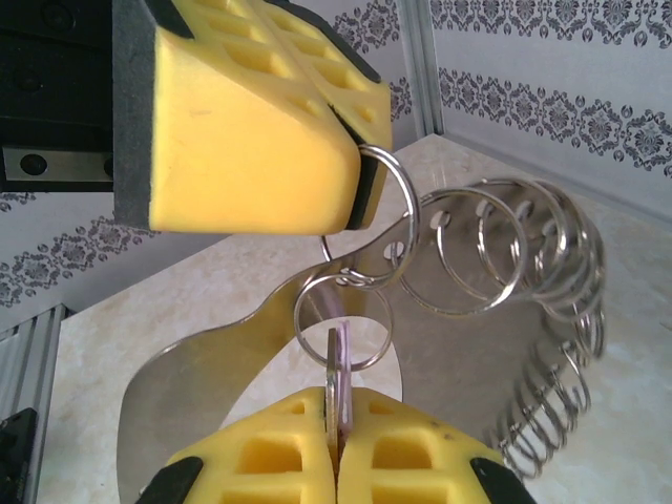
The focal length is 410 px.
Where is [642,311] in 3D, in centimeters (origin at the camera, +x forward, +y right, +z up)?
(38.2, 28.6, -5.1)

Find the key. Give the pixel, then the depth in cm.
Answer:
[337, 391], 7.5 cm

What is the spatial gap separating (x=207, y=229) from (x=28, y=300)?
740mm

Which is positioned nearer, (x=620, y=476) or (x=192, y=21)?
(x=192, y=21)

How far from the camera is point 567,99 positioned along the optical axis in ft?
1.722

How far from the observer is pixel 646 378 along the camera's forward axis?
33.7cm

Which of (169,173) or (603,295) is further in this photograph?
(603,295)

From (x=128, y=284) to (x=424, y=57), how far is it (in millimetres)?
645

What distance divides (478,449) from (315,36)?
0.311 ft

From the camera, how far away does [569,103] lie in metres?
0.524

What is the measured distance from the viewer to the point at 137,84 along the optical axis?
0.075 meters

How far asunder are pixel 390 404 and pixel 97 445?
1.563 feet

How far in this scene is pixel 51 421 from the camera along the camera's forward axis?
0.481m

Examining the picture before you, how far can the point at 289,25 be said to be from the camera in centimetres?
9.8

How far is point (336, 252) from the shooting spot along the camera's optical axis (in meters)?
0.577

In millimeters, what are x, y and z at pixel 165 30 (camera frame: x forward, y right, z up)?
(64, -27, 36)

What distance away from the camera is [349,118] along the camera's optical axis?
0.237 feet

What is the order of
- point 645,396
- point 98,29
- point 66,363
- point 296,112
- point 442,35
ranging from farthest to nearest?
point 442,35 → point 66,363 → point 645,396 → point 98,29 → point 296,112
